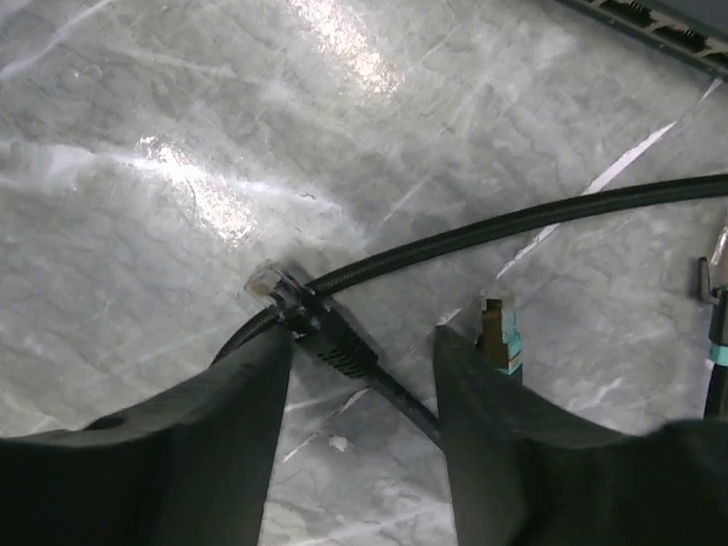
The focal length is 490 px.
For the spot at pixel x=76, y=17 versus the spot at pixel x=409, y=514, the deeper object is the spot at pixel x=409, y=514.
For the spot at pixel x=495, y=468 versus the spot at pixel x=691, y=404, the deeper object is the spot at pixel x=691, y=404.
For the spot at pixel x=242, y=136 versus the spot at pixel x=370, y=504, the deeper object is the spot at pixel x=370, y=504.
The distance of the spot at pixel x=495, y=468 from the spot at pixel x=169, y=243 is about 0.12 m.
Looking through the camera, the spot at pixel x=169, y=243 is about 0.15 m away.
